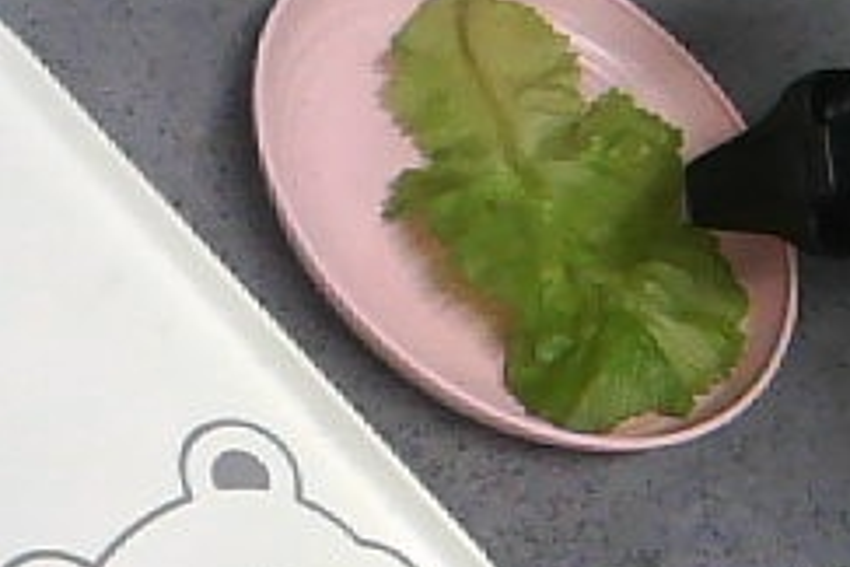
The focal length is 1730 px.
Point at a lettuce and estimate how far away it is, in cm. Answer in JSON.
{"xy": [547, 187], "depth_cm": 55.8}
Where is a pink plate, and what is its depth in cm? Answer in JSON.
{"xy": [330, 141], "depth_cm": 54.3}
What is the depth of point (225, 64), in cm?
54.8
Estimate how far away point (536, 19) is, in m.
0.584
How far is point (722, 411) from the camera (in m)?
0.545
